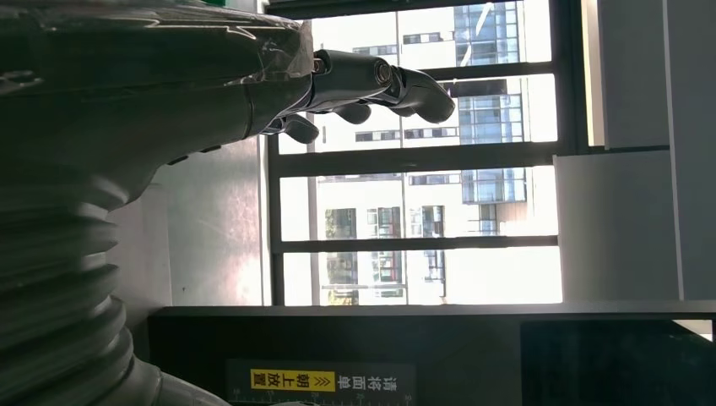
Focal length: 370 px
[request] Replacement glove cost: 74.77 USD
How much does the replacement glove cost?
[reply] 74.77 USD
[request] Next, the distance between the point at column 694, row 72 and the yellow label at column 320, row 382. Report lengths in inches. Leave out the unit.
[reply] 74.2
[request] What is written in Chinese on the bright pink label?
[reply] The label with Chinese characters is yellow, not pink.
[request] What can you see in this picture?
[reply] The view is turned sideways and shows a dark robotic hand with jointed fingers in front of a bright window, with a pale building outside and a dark surface bearing Chinese text along one edge.
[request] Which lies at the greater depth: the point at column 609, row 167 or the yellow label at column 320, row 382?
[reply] point at column 609, row 167
